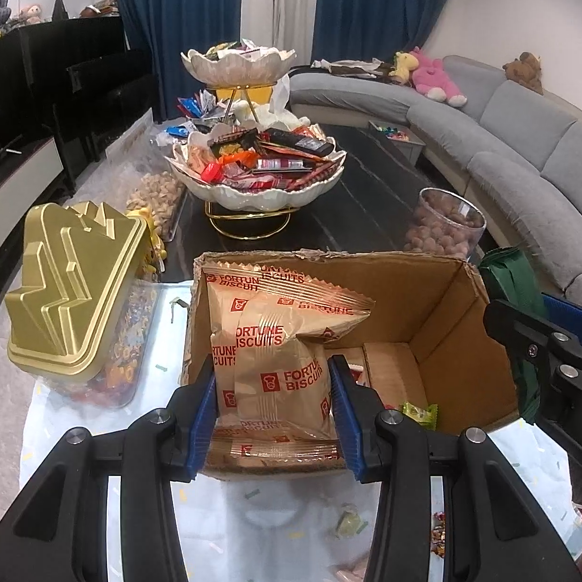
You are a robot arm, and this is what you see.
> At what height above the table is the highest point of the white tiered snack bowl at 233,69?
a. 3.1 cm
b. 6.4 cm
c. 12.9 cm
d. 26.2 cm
d
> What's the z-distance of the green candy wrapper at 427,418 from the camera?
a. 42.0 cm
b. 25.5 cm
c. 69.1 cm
b
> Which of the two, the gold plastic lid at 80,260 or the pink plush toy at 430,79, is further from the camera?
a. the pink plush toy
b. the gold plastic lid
a
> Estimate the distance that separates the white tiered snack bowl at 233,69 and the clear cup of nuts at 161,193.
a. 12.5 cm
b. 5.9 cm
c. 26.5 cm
c
